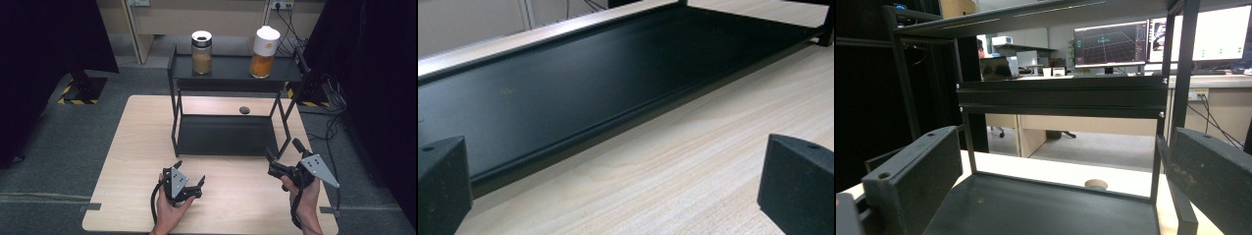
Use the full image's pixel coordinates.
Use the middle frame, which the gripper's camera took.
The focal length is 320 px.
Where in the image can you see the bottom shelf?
(572, 85)

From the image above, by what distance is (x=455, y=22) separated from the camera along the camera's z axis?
1231 mm

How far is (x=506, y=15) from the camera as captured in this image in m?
1.364

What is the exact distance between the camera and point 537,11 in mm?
1460

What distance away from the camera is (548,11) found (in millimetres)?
1495

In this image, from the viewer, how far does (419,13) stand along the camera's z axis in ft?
3.751

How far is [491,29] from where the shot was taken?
1338 mm
